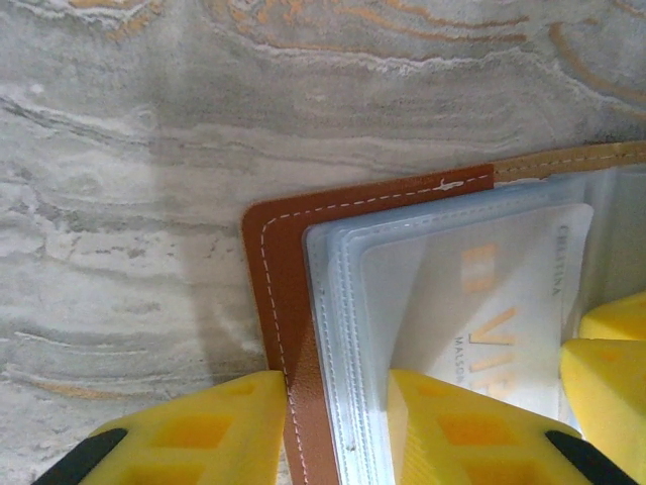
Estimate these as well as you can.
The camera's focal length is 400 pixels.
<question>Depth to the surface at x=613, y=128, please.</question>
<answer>9.9 cm</answer>
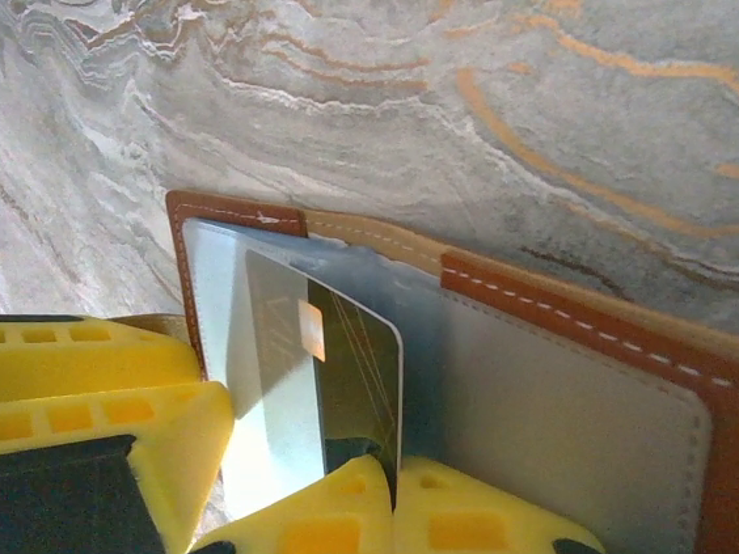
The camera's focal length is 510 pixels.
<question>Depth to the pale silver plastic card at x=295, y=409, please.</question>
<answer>11.6 cm</answer>
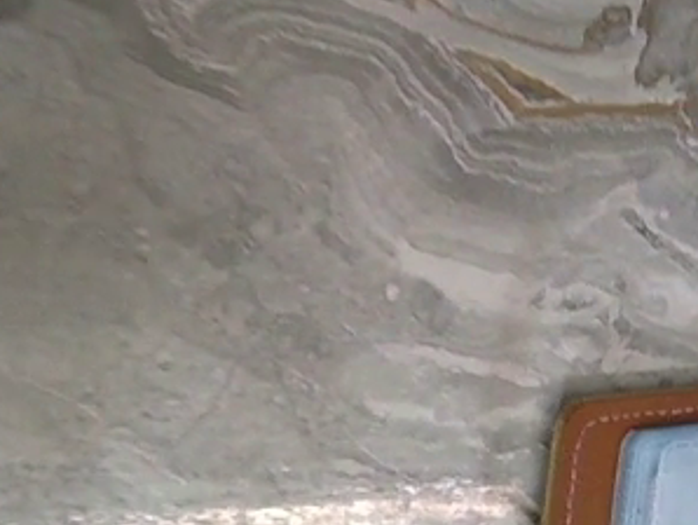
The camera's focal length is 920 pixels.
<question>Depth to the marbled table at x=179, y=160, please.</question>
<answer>13.3 cm</answer>
